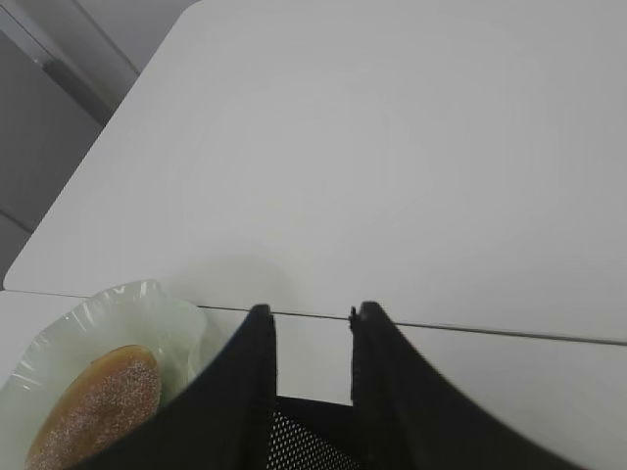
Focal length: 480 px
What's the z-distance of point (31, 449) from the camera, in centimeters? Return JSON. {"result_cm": 33.0}
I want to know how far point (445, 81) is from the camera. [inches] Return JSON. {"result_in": 17.5}
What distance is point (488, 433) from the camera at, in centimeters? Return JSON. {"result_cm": 6.7}
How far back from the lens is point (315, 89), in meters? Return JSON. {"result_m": 0.540}
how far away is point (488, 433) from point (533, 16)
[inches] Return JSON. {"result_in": 18.2}
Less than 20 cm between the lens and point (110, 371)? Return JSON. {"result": false}
